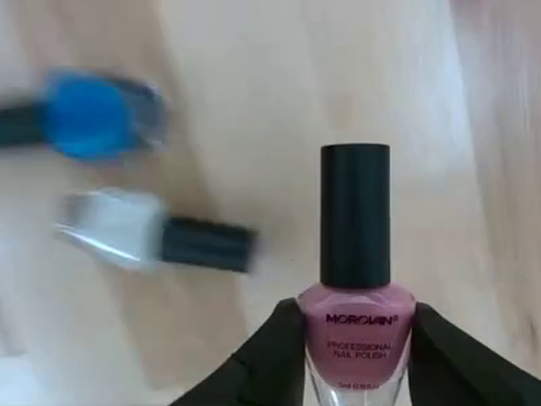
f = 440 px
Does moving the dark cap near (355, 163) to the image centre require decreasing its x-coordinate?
yes

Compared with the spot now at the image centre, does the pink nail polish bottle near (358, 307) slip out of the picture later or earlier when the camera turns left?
earlier

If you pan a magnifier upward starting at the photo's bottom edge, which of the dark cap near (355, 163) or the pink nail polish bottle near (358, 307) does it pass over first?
the pink nail polish bottle

